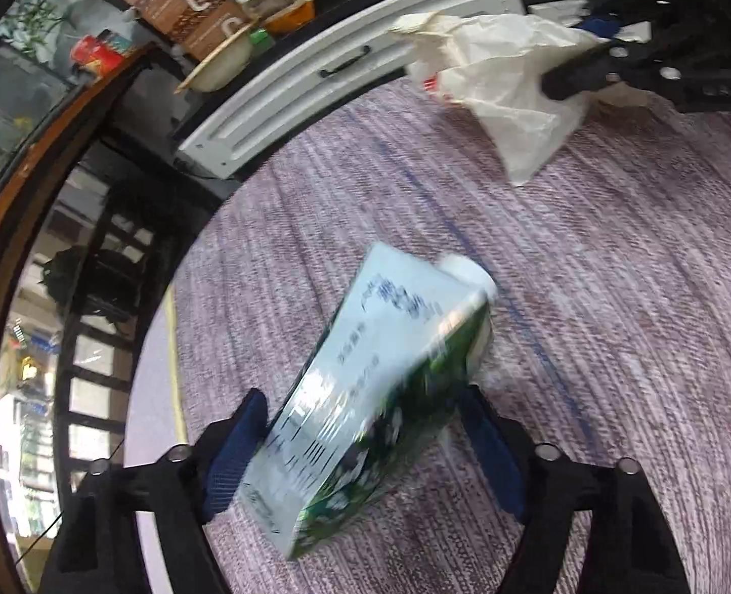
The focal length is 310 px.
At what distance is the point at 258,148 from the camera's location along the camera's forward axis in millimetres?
623

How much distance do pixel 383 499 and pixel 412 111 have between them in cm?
23.0

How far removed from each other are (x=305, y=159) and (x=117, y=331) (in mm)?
1032

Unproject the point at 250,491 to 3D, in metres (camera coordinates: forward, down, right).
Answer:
(0.089, 0.068, -0.041)

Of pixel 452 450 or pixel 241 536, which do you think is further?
pixel 241 536

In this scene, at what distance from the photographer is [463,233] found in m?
0.14

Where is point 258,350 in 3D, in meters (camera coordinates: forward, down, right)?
(0.176, 0.032, -0.064)

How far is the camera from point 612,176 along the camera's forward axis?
10.6 cm

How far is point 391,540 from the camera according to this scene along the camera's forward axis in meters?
0.10

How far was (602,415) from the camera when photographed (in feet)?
0.27

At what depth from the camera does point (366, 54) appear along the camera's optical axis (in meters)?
0.47

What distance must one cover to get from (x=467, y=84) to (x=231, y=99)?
0.58m

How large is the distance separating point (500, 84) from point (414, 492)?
18.2 cm

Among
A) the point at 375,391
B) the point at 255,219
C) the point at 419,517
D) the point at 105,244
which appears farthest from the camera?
the point at 105,244

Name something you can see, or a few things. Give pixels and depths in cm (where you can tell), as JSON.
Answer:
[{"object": "smooth white plastic cap", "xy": [467, 270]}, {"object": "glossy printed carton", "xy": [378, 400], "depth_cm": 7.0}]

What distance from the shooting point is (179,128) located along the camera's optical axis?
0.53m

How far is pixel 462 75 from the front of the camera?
11.3 cm

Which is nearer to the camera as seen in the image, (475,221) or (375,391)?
(375,391)
